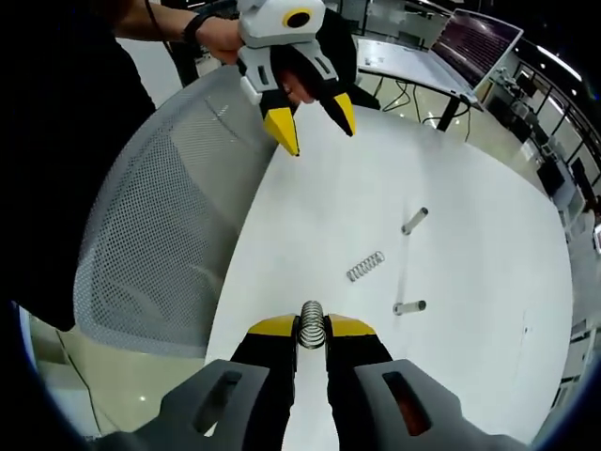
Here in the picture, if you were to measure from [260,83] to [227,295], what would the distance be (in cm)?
24.1

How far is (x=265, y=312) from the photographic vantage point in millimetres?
220

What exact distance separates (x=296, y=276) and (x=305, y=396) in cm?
15.4

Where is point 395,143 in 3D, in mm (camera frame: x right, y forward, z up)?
(181, 353, 177)

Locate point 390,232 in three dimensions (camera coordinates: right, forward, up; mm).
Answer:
(117, 267, -4)

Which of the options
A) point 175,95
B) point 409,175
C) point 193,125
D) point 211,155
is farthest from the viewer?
point 409,175

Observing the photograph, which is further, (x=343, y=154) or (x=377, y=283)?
(x=343, y=154)

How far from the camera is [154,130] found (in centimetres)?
16.8

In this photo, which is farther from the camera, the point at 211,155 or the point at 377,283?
the point at 211,155

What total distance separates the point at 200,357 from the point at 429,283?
0.32 m

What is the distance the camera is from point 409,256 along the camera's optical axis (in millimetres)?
251

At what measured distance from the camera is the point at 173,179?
8.66 inches

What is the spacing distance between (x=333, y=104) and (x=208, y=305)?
29.4 cm

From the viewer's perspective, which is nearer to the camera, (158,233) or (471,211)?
(158,233)

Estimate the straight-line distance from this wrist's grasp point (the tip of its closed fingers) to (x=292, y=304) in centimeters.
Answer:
10.6

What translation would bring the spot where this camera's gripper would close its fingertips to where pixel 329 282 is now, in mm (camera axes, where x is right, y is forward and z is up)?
(22, 112, -3)

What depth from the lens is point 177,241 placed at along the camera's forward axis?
0.723 ft

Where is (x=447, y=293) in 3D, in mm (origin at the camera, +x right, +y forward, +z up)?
(202, 226, -93)

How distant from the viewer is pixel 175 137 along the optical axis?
8.12 inches

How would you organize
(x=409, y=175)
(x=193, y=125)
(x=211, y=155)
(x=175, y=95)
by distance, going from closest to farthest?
(x=175, y=95)
(x=193, y=125)
(x=211, y=155)
(x=409, y=175)

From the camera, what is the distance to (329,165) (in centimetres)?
31.9

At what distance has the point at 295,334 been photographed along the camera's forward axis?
89 millimetres

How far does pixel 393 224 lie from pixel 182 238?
11.71 inches

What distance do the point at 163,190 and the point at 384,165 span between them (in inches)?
13.72

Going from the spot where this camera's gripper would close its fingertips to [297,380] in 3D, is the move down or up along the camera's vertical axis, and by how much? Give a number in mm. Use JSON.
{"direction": "down", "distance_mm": 114}

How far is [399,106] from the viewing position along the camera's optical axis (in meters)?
1.65

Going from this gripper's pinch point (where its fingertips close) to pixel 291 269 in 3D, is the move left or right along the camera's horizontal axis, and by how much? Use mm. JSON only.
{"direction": "left", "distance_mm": 24}
